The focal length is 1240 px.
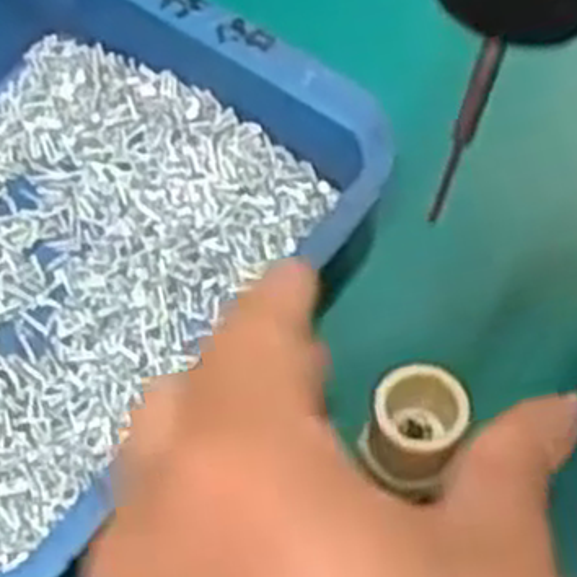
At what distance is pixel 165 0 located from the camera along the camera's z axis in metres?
0.317

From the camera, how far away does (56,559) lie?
24.5cm

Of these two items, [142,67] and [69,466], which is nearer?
[69,466]

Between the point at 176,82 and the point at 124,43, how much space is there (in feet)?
0.058

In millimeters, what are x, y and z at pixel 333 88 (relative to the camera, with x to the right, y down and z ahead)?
(11, -48, 305)

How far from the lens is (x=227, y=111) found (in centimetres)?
31.8

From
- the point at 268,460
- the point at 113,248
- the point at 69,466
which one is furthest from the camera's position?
the point at 113,248

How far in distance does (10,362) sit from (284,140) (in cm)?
8.8

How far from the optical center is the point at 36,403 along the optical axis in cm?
28.3

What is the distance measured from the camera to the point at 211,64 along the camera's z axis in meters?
0.315

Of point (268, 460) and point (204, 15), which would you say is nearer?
point (268, 460)

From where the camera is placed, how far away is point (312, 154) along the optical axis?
311mm

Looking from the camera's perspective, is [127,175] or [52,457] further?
[127,175]

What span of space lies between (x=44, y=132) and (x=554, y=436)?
0.503ft

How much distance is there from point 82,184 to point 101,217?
0.012m

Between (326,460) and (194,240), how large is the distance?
0.118 m

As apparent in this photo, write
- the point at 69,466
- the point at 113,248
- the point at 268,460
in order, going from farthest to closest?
the point at 113,248 → the point at 69,466 → the point at 268,460

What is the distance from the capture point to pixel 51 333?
0.292m

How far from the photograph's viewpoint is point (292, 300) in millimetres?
235

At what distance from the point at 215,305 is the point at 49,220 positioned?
0.156 ft

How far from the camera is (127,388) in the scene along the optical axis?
28.2 centimetres

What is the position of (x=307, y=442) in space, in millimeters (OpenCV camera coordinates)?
(3, 24, 189)

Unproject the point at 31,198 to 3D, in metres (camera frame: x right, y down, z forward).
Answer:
(-0.064, -0.022, 0.310)
